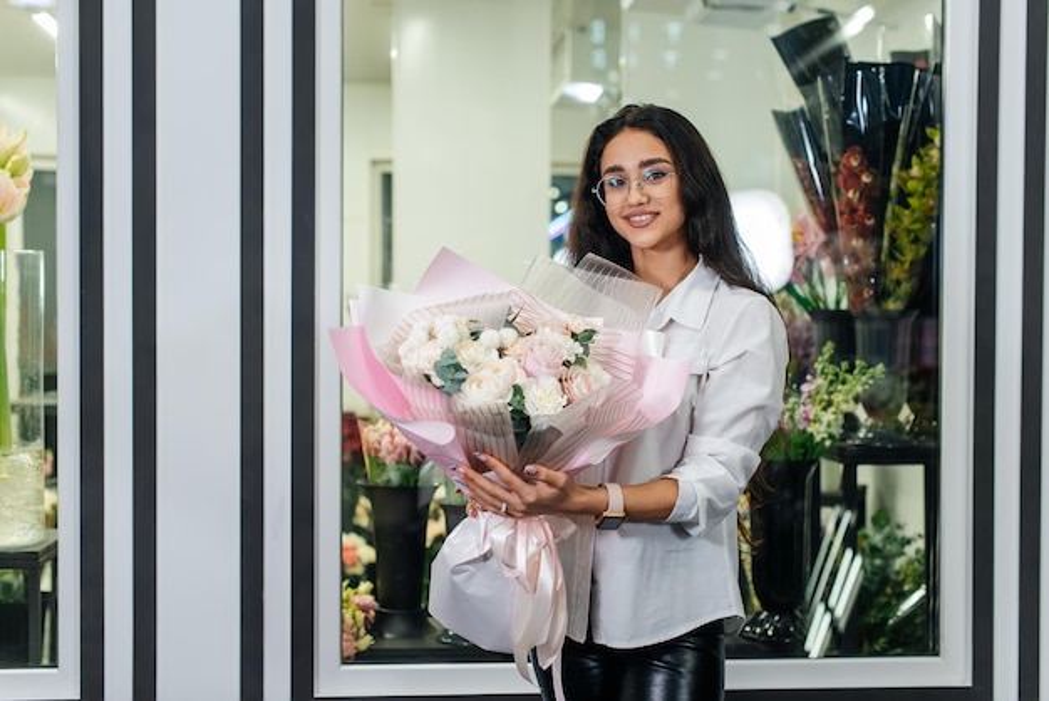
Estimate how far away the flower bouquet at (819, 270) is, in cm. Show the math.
Opposite edges: (805, 214), (816, 311)
Actual span ≈ 21.4 cm
Span in pixels = √((816 − 805)² + (311 − 214)²) = 98 px
Focal length ≈ 1150 px
Distance = focal length × actual span / span in pixels = 1150 × 21.4 / 98 = 251.1 cm
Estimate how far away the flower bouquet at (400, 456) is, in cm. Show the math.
Opposite edges: (364, 472), (432, 472)
Actual span ≈ 13.9 cm
Span in pixels = 432 − 364 = 68 px
Distance = focal length × actual span / span in pixels = 1150 × 13.9 / 68 = 235.1 cm
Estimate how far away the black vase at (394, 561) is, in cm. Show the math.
Opposite edges: (399, 486), (394, 638)
Actual span ≈ 31.8 cm
Span in pixels = √((399 − 394)² + (638 − 486)²) = 152 px
Distance = focal length × actual span / span in pixels = 1150 × 31.8 / 152 = 240.6 cm
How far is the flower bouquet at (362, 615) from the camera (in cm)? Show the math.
Opposite edges: (348, 580), (348, 660)
Actual span ≈ 16.4 cm
Span in pixels = 660 − 580 = 80 px
Distance = focal length × actual span / span in pixels = 1150 × 16.4 / 80 = 235.8 cm
